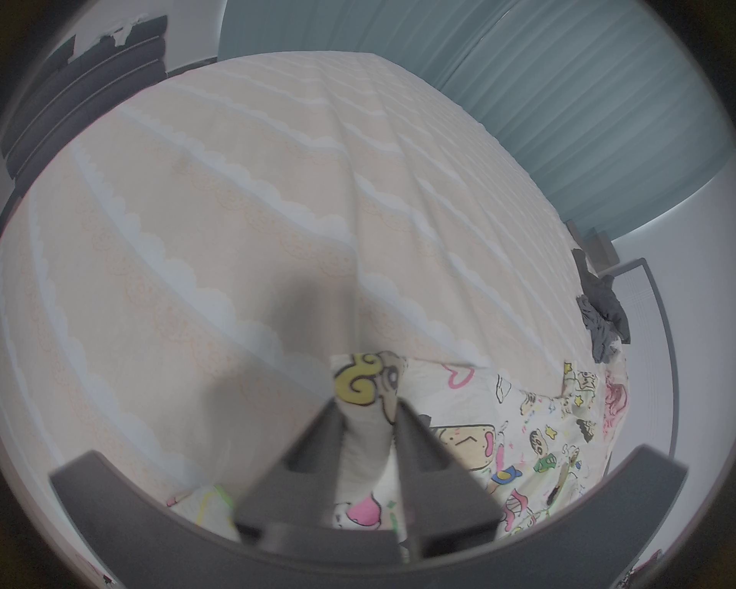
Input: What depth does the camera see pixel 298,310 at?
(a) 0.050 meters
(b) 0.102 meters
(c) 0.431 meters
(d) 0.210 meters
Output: (b) 0.102 meters
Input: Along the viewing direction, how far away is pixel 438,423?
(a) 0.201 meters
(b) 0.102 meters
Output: (b) 0.102 meters
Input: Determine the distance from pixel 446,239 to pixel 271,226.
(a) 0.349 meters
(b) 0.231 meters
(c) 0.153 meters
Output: (c) 0.153 meters
